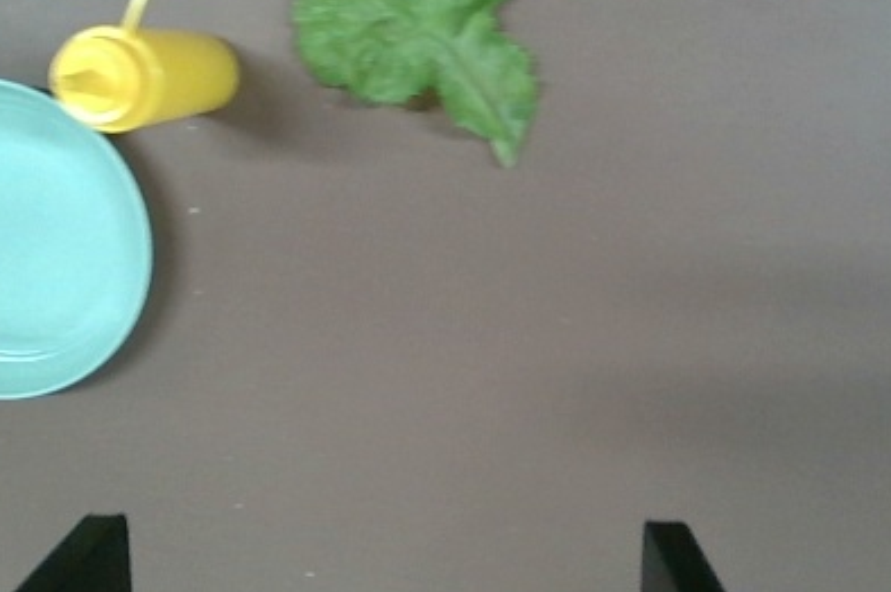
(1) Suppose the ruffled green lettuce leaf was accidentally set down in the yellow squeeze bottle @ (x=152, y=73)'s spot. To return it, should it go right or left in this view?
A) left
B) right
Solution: B
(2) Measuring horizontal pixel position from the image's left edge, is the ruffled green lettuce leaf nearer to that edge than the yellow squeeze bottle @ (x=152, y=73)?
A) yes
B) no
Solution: B
